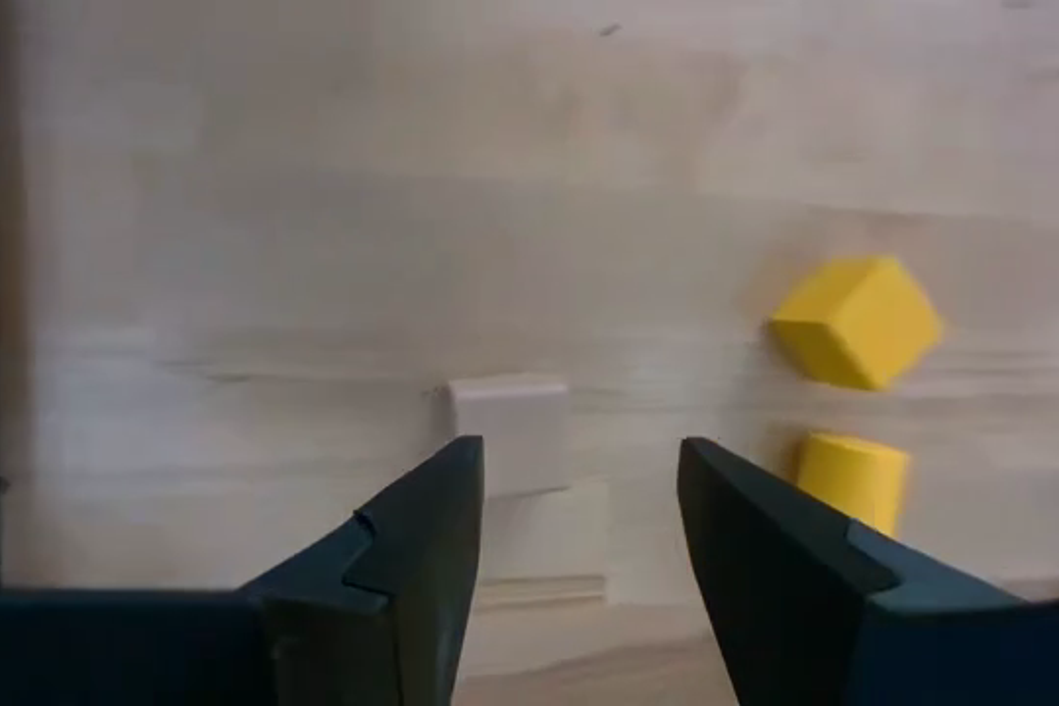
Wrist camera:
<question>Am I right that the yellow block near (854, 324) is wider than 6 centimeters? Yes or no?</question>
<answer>No</answer>
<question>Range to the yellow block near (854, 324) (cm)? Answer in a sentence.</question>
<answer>Relative to the camera, the yellow block near (854, 324) sits at a depth of 18.4 centimeters.</answer>
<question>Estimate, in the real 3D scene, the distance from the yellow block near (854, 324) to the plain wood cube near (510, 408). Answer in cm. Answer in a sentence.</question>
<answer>Between the yellow block near (854, 324) and the plain wood cube near (510, 408), the distance is 10.3 centimeters.</answer>
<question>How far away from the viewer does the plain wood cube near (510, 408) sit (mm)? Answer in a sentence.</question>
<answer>In this image, the depth of the plain wood cube near (510, 408) is roughly 186 millimeters.</answer>
